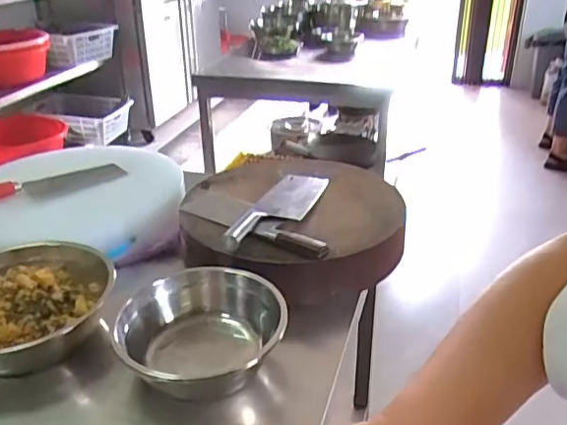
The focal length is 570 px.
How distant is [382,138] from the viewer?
8.687 feet

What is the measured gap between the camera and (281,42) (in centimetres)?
224.8

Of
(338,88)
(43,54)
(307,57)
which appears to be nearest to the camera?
(338,88)

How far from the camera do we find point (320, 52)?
7.665 feet

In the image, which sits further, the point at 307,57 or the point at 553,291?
the point at 307,57

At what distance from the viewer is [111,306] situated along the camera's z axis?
958mm

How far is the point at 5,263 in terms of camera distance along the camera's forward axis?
0.918 m

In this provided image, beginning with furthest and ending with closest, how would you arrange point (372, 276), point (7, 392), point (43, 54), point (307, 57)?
point (43, 54) > point (307, 57) > point (372, 276) > point (7, 392)

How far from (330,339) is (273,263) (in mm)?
164

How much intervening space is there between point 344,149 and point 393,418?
202.6cm

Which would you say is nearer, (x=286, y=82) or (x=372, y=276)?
(x=372, y=276)

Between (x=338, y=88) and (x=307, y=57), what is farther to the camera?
(x=307, y=57)

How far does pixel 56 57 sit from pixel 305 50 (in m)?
1.241

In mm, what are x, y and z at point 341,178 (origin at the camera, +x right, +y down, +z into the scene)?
(111, -66, 1097)

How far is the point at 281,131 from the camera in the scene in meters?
2.953

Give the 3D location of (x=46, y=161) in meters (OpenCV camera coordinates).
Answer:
(-0.513, -0.110, 1.214)

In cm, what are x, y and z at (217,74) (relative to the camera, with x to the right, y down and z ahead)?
(-27.9, -58.0, 236.7)

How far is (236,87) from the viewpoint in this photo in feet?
7.508

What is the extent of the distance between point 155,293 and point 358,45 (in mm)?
1897

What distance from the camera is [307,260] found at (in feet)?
2.841

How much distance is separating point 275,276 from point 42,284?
34.4 centimetres

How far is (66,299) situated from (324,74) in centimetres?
149.9

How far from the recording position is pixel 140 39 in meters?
2.767
